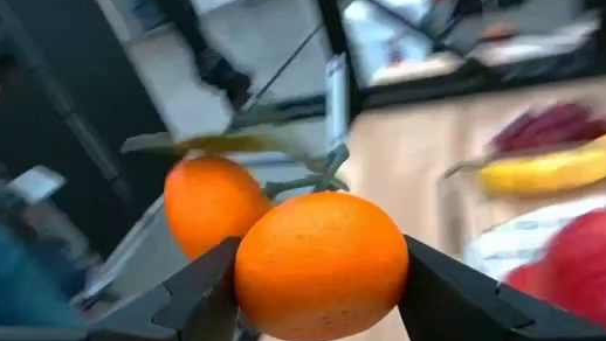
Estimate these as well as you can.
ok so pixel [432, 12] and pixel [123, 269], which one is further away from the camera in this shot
Pixel [432, 12].
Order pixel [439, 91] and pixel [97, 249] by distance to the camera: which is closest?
Pixel [439, 91].
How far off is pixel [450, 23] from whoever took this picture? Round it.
Approx. 281 cm.
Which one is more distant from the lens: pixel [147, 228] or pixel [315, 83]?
Pixel [315, 83].
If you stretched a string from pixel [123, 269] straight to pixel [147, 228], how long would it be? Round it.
Approx. 32 cm.
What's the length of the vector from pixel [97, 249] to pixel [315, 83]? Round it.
Approx. 195 cm.
